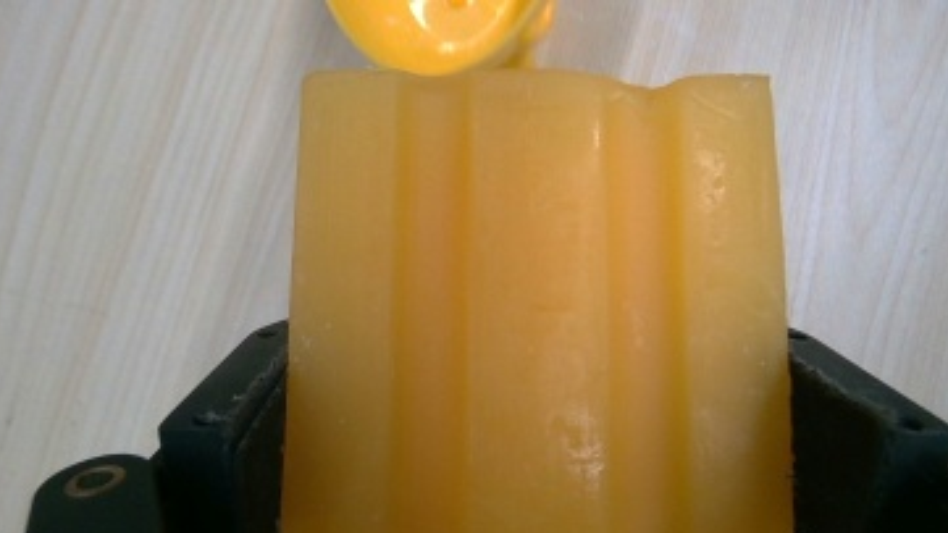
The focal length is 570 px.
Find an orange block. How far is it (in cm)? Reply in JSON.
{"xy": [534, 355], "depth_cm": 7.5}
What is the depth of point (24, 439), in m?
0.211
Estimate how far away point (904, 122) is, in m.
0.187
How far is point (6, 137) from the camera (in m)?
0.224
